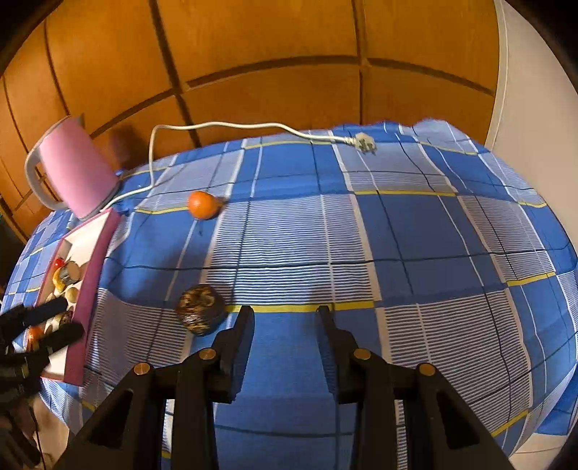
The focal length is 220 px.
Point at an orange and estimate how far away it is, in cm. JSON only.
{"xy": [203, 206], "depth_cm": 26.3}
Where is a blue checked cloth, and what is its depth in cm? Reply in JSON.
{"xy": [432, 252], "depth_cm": 20.3}
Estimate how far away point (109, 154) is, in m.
0.436
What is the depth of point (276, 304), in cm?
19.6
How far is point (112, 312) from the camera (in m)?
0.190
